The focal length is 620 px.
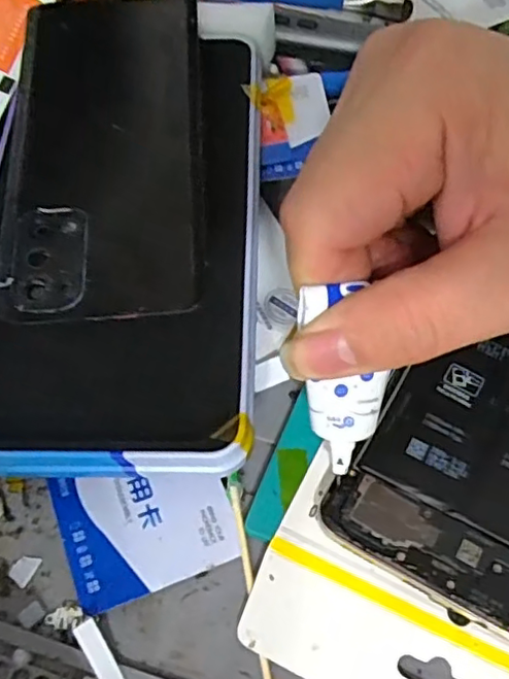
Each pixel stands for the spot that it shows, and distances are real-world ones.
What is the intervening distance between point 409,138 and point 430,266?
0.096 feet

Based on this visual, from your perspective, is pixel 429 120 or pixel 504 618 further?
pixel 504 618

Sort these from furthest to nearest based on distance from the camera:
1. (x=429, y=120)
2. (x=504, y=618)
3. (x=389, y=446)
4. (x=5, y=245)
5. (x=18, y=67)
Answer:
(x=18, y=67), (x=5, y=245), (x=389, y=446), (x=504, y=618), (x=429, y=120)

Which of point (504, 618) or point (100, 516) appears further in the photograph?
point (100, 516)

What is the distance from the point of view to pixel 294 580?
18.5 cm

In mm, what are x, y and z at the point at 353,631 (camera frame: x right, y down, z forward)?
(30, 87, 178)

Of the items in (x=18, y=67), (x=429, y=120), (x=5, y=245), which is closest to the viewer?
(x=429, y=120)

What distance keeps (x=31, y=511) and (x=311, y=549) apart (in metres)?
0.093

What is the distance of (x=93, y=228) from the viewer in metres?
0.234

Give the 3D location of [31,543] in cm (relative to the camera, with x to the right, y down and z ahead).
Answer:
(-7.1, 6.6, 19.8)

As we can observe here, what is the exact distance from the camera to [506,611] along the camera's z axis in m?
0.171

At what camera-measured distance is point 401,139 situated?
140 mm

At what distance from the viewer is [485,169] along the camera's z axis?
0.143 m

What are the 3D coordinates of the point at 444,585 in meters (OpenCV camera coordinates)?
(0.056, 0.072, 0.175)

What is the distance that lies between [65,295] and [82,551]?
86mm

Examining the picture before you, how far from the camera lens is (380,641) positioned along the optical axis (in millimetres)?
176

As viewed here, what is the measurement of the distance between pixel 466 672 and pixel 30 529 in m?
0.141

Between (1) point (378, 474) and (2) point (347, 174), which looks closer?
(2) point (347, 174)

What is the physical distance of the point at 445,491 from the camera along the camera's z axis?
19.0 centimetres

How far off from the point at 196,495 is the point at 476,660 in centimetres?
9.9

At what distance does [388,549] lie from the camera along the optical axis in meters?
0.181

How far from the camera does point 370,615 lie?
0.179 metres

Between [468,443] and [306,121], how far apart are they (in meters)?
0.150
